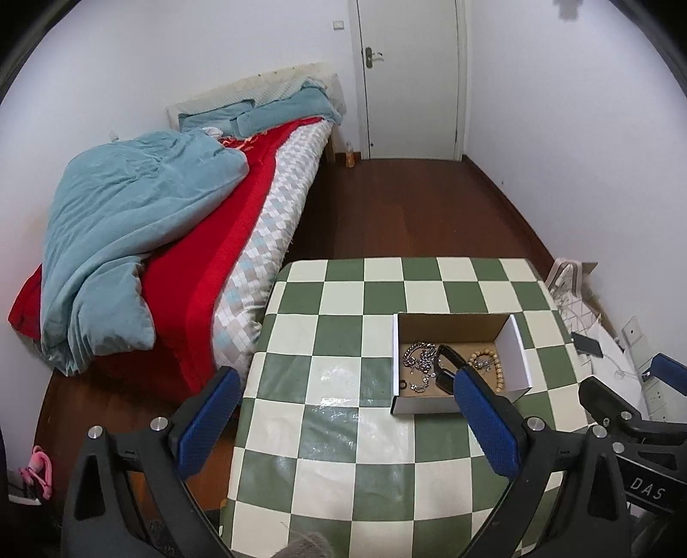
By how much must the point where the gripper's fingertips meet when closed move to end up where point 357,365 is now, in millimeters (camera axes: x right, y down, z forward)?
(17, 72, 239)

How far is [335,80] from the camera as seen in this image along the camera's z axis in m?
1.531

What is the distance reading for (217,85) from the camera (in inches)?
59.27

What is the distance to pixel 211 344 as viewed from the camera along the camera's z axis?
1.327ft

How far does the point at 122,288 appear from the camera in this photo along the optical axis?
357 mm

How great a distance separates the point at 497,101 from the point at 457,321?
1753mm

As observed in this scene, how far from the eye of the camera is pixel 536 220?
1.100m

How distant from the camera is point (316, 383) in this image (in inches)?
13.93

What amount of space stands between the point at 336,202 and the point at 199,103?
161.3cm

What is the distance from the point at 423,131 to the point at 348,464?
2.327 m

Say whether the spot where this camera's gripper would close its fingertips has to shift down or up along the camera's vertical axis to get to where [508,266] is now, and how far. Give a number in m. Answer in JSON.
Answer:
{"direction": "up", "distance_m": 0.087}

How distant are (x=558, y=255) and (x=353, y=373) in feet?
3.929

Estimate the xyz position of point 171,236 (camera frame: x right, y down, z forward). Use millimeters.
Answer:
(-419, -132, 525)

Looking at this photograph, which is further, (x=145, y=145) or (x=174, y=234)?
(x=145, y=145)

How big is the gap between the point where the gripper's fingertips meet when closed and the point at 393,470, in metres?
0.233

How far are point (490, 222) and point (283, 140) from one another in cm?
123.2

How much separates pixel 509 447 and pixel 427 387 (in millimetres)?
295

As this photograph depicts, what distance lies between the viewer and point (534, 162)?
1002 mm

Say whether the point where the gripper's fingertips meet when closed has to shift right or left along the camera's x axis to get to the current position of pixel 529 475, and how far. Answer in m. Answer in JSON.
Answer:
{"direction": "right", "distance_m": 0.048}

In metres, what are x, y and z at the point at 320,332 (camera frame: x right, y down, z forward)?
(-0.039, 0.065, 0.413)

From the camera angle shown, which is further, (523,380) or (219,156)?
(219,156)

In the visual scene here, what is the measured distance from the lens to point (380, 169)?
1.916 meters

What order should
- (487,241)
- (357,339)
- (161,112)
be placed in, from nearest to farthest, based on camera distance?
(357,339)
(487,241)
(161,112)

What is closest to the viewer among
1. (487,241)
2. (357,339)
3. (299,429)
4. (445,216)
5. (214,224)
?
(299,429)

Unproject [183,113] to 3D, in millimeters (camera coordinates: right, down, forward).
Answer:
(-1442, -1580, 1605)

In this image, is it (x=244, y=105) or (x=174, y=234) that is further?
(x=244, y=105)

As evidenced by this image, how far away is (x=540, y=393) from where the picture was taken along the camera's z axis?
296 mm
